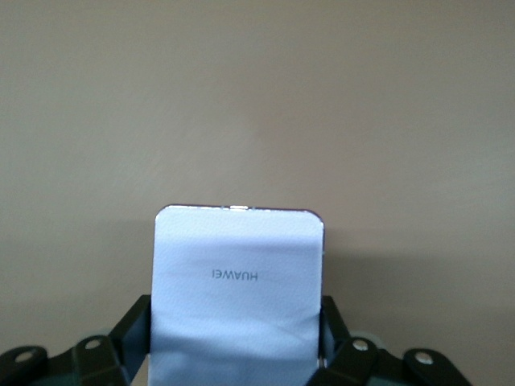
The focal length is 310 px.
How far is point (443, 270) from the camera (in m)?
0.212
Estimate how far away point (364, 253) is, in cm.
21.2
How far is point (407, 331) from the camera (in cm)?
20.9
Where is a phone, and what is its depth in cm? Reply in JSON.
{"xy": [236, 277], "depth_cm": 13.4}
